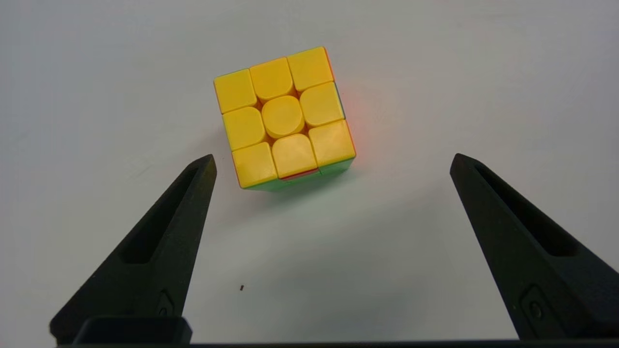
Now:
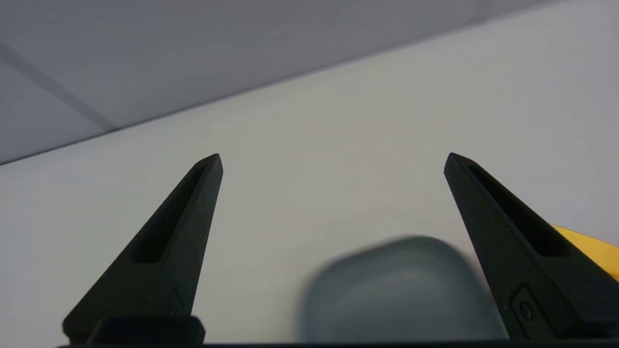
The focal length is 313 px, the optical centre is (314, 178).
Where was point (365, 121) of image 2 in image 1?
out of view
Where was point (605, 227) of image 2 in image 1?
out of view
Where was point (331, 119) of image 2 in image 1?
out of view
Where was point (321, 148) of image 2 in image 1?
out of view
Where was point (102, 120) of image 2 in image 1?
out of view
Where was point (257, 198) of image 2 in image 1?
out of view
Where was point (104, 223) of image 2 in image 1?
out of view
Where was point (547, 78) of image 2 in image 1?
out of view
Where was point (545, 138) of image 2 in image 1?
out of view
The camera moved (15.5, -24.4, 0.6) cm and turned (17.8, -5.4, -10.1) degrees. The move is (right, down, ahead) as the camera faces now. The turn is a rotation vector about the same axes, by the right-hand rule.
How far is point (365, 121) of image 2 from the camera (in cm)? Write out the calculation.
Match in image 1: out of view, so can't triangulate
Estimated depth ≈ 31.0 cm
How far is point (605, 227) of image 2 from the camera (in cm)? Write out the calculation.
Match in image 1: out of view, so can't triangulate
Estimated depth ≈ 24.7 cm
